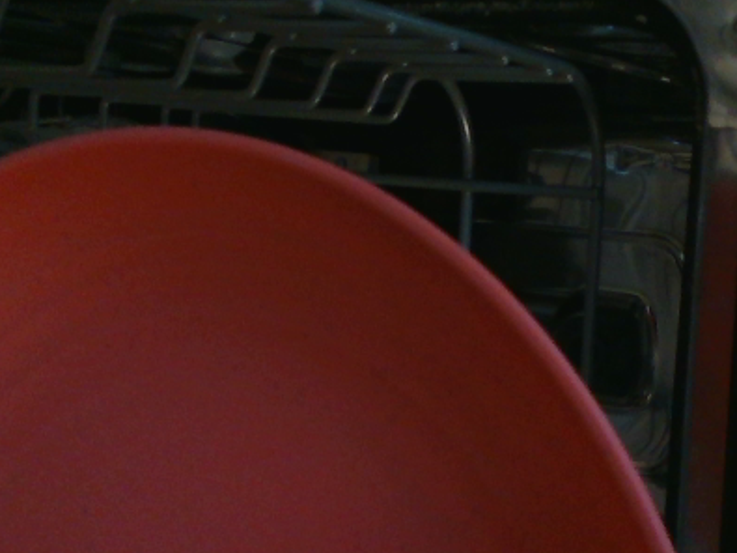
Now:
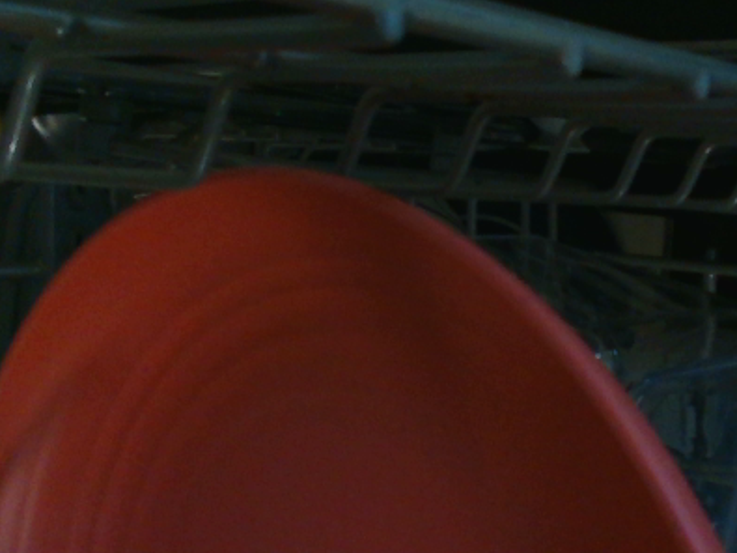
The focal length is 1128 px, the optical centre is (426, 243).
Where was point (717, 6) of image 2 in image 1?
out of view
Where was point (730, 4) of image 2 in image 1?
out of view
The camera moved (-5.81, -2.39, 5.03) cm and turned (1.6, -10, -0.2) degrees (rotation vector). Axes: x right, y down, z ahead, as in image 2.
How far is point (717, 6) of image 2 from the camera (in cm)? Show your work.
Same point in image 1: out of view, so can't triangulate
Depth ≈ 34.3 cm
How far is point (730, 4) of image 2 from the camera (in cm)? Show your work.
Same point in image 1: out of view, so can't triangulate
Depth ≈ 34.0 cm
